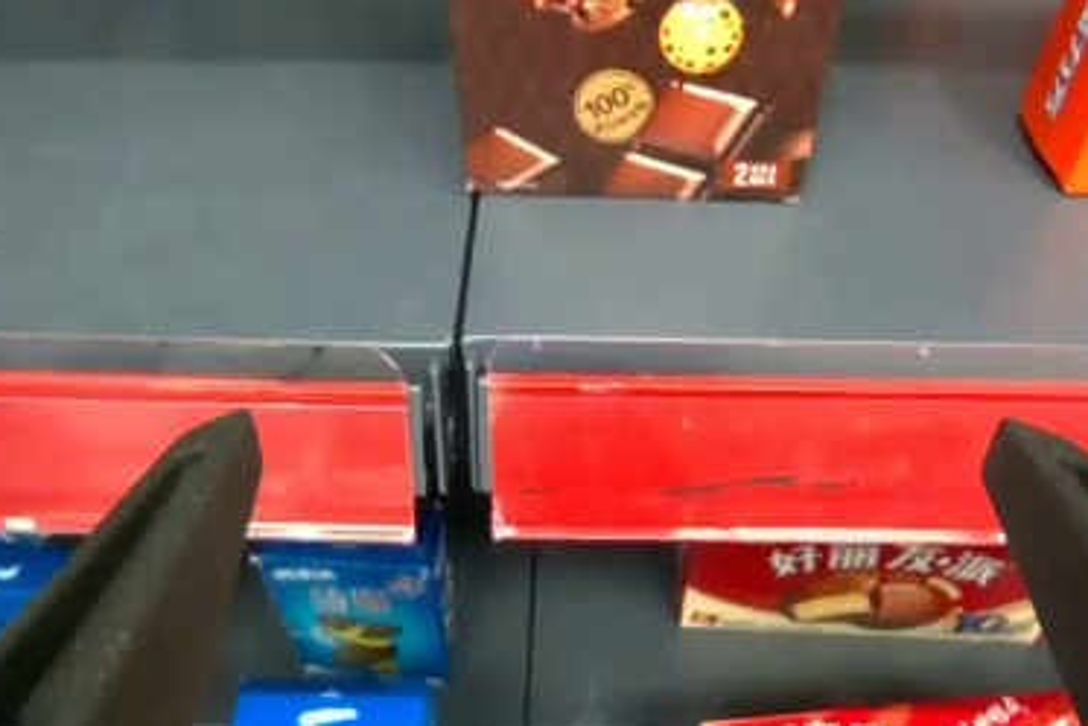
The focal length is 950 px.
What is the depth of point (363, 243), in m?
0.25
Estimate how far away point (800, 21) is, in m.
0.22
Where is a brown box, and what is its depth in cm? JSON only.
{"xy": [640, 53], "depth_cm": 22.8}
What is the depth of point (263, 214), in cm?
25.8
